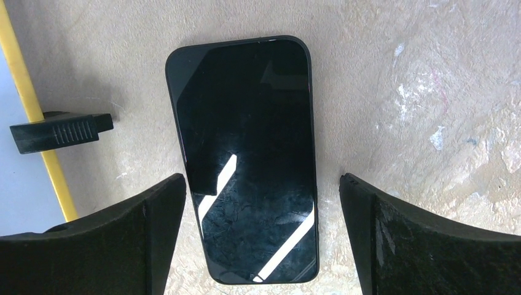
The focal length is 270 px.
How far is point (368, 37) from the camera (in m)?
0.126
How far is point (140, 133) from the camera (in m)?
0.152
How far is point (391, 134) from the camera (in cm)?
14.2
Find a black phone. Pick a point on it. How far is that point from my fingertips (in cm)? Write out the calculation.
Where the fingertips would meet: at (262, 179), depth ≈ 15.0 cm
Black phone: at (239, 81), depth ≈ 13.2 cm
Ahead = object depth − fingertip depth = 13.2 − 15.0 = -1.8 cm
Right of the fingertips ≈ -1.1 cm
Down from the fingertips ≈ -5.0 cm
Straight-line distance = √(ahead² + right² + down²) = √((-1.8)² + (-1.1)² + (-5.0)²) = 5.4 cm
